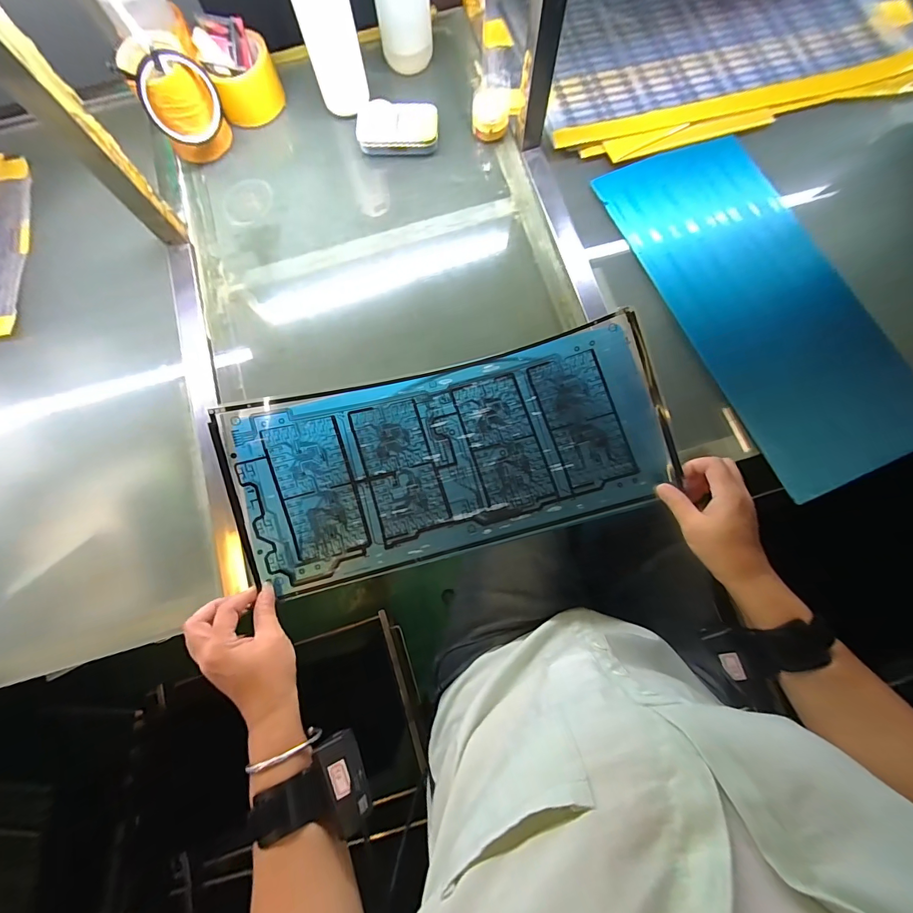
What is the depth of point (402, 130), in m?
0.529
